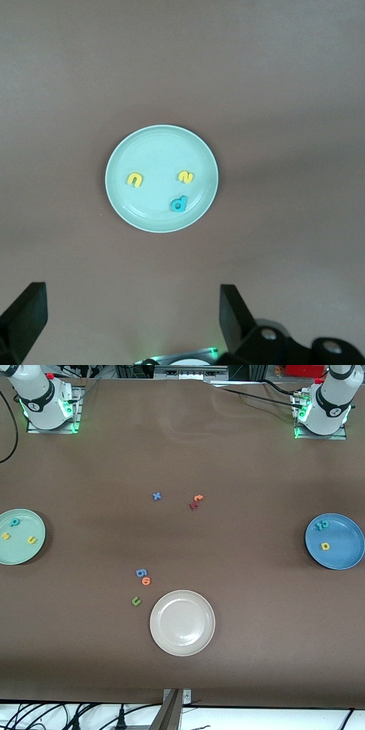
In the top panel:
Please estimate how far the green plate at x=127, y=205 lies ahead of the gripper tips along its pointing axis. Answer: 38.1 centimeters
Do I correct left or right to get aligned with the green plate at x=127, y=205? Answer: Left
